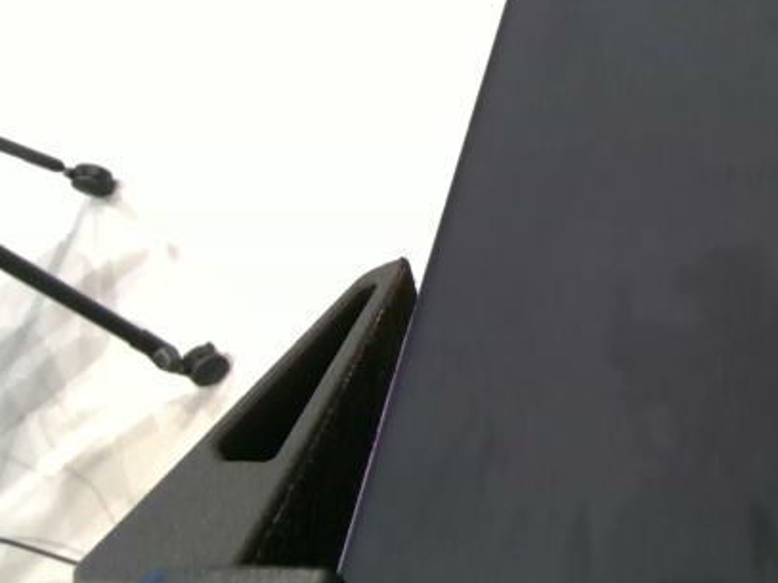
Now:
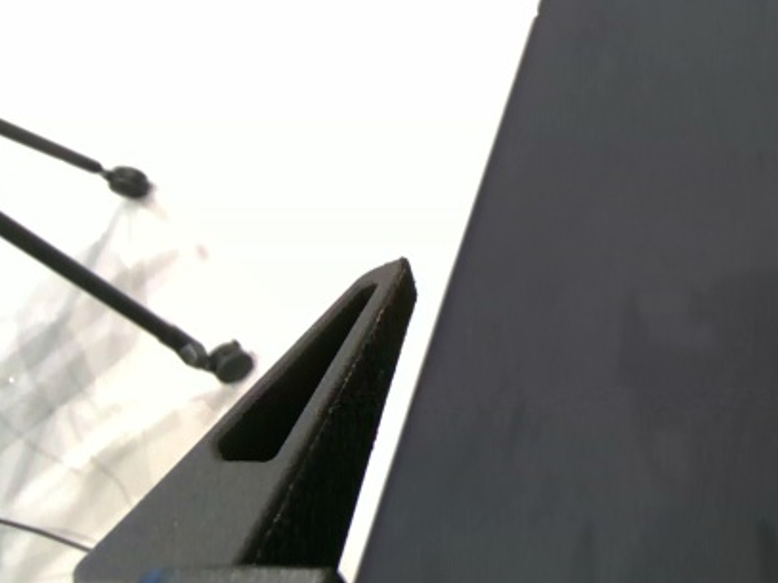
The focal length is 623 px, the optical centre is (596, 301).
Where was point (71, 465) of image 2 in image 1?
[45, 472]
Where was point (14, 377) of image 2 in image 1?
out of view
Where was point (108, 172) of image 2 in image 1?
[69, 170]
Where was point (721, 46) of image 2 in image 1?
[690, 54]
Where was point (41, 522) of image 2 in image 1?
[15, 531]
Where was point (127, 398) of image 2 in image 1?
[100, 403]
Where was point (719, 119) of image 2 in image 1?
[688, 131]
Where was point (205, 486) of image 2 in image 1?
on the gripper
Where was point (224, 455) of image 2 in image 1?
on the gripper
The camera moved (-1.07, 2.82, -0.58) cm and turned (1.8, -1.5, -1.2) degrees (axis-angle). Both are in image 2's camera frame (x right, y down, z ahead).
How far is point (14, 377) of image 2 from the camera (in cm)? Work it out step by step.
Match in image 1: out of view, so can't triangulate
Estimated depth: about 153.9 cm
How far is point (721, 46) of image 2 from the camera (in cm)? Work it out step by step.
Match in image 1: (690, 54)
Lens distortion: small
With the camera's turn undone = (690, 54) rotated by (-1.8, 1.5, 1.2) degrees = (710, 78)
Disparity in y = 78 - 46 = 32 px
Pixels from centre = 78 - 301 = -223 px
Depth = (focal length * move down - pixels from centre * move ahead) / disparity = (623 * 2.82 - (-223) * (-0.58)) / 32 = (1756.86 - 129.34) / 32 = 1627.52 / 32 = 50.9 cm
